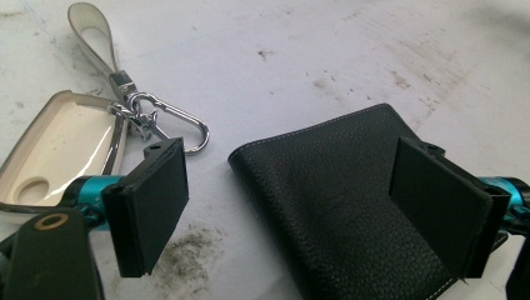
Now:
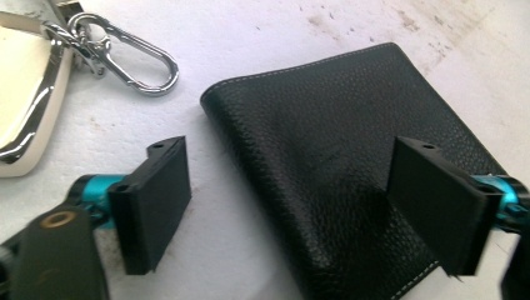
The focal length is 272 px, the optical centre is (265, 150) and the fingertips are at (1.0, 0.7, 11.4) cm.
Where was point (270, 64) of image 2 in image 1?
[283, 124]
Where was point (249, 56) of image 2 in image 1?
[265, 118]
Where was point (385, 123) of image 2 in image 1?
[382, 174]
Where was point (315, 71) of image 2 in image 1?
[321, 132]
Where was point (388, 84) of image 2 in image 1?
[382, 140]
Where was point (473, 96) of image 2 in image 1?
[461, 146]
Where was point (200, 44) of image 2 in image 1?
[225, 109]
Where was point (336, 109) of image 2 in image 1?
[339, 164]
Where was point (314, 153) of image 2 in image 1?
[323, 203]
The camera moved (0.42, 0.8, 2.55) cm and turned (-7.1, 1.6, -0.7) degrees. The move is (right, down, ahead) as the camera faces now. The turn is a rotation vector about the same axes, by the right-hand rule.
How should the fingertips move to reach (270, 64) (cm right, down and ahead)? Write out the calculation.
In image 1: (283, 124)
Lens distortion: small
Corrected for the turn = (283, 124) rotated by (7.1, -1.6, 0.7) degrees = (276, 90)
Shift in y = 90 - 64 = 26 px
Pixels from centre = 90 - 150 = -60 px
Depth = (focal length * move down - pixels from centre * move ahead) / shift = (272 * 0.8 - (-60) * 2.55) / 26 = (217.6 - (-153)) / 26 = 370.6 / 26 = 14.3 cm
Right of the camera = (x - centre x) * depth / focal length = (270 - 265) * 14.3 / 272 = 0.3 cm
Down from the camera = (y - centre y) * depth / focal length = (64 - 150) * 14.3 / 272 = -4.5 cm
From the fingertips = (right, down, depth) - fingertips = (0.3, -4.5, 14.3) - (1.0, 0.7, 11.4) = (-0.7, -5.2, 2.9) cm
Is that point where the fingertips would close? no
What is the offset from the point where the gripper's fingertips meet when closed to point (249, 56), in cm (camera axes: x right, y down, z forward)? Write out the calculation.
In image 1: (265, 118)
Lens distortion: small
Corrected for the turn = (265, 118) rotated by (7.1, -1.6, 0.7) degrees = (258, 83)
Shift in y = 83 - 56 = 27 px
Pixels from centre = 83 - 150 = -67 px
Depth = (focal length * move down - pixels from centre * move ahead) / shift = (272 * 0.8 - (-67) * 2.55) / 27 = (217.6 - (-170.85)) / 27 = 388.45 / 27 = 14.4 cm
Right of the camera = (x - centre x) * depth / focal length = (249 - 265) * 14.4 / 272 = -0.8 cm
Down from the camera = (y - centre y) * depth / focal length = (56 - 150) * 14.4 / 272 = -5.0 cm
From the fingertips = (right, down, depth) - fingertips = (-0.8, -5.0, 14.4) - (1.0, 0.7, 11.4) = (-1.8, -5.7, 3.0) cm
Is that point where the fingertips would close? no
